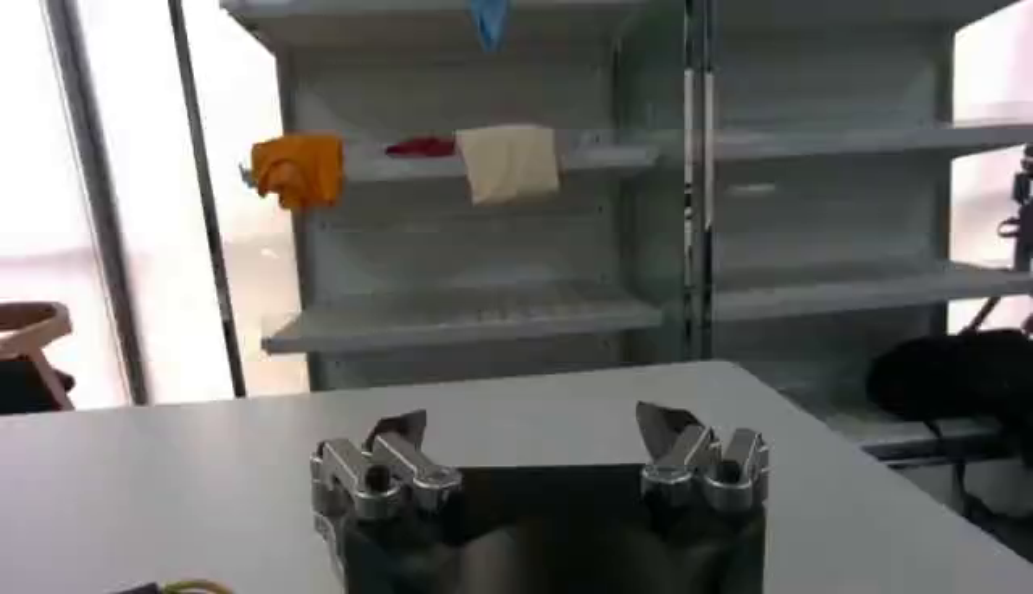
the fabric at column 507, row 154 observed depth: 1139mm
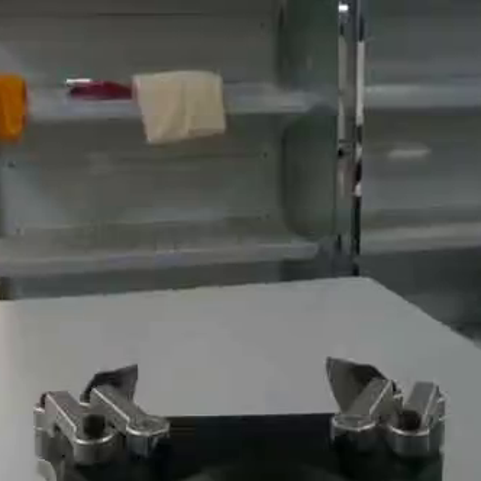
the fabric at column 181, row 103 observed depth: 1120mm
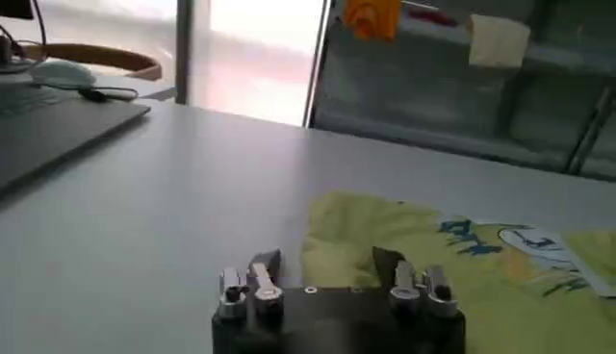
the fabric at column 501, row 35 observed depth: 1076mm
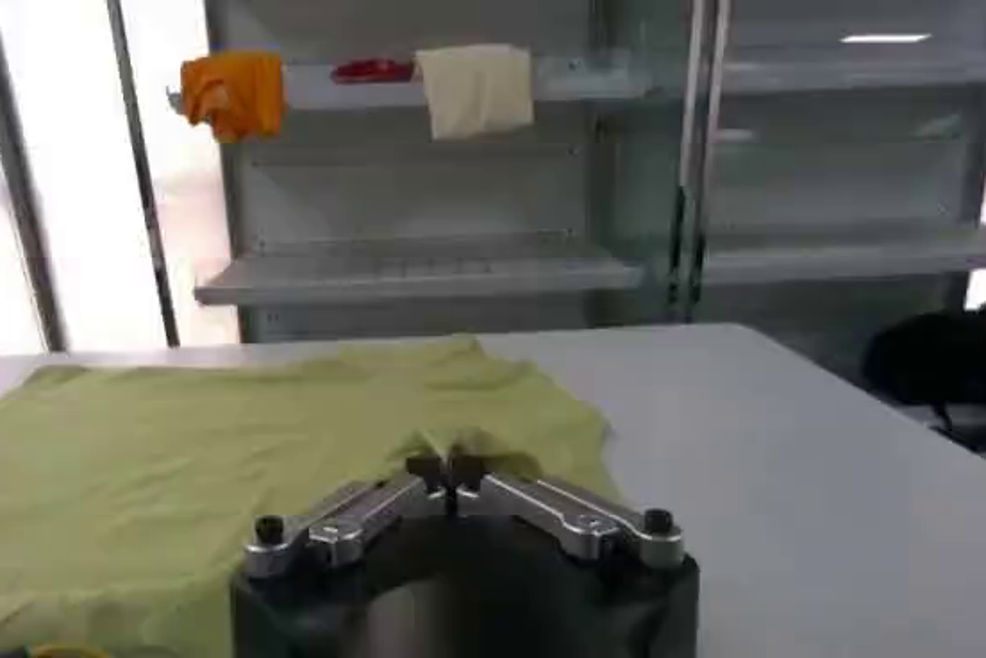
the green cloth at column 52, row 528 observed depth: 348mm
